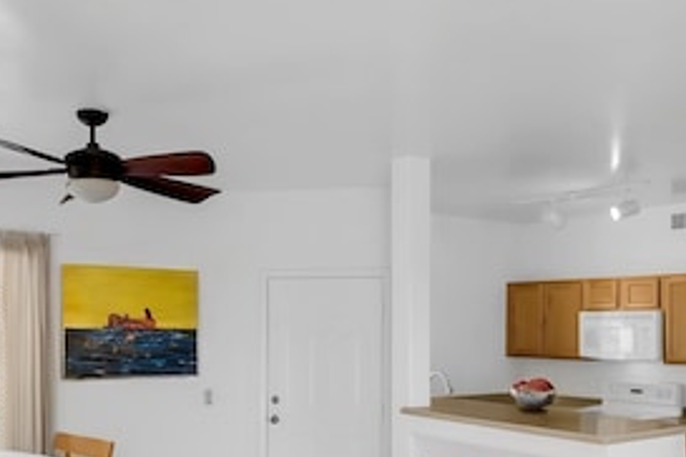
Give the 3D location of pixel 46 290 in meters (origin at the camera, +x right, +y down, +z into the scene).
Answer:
(-1.90, 0.40, 5.12)

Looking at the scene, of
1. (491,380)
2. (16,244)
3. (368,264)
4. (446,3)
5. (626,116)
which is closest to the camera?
(446,3)

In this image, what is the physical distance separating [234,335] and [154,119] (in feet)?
7.73

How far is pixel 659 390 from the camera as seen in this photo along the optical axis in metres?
6.57

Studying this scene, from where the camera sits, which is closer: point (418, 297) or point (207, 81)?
point (207, 81)

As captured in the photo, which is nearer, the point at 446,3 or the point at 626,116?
the point at 446,3

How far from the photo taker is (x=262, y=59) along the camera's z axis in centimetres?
331

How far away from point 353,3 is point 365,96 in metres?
1.06

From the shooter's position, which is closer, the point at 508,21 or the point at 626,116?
the point at 508,21

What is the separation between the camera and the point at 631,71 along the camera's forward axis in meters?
3.54

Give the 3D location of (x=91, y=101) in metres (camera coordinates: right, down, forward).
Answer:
(-1.16, -0.57, 3.81)

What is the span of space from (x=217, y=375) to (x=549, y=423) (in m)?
2.54

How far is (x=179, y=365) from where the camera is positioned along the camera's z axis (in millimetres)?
5748

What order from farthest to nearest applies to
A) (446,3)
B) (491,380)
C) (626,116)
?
(491,380)
(626,116)
(446,3)

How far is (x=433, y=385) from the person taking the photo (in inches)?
279

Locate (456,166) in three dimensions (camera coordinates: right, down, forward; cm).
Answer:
(71, -37, 536)

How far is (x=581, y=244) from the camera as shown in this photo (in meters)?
7.49

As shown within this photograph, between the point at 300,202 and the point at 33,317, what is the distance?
213cm

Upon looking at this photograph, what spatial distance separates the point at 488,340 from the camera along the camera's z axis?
761 cm

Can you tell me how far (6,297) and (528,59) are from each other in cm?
340

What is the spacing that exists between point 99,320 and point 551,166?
10.2ft

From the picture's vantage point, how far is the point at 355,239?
611 centimetres

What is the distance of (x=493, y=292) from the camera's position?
7699 millimetres
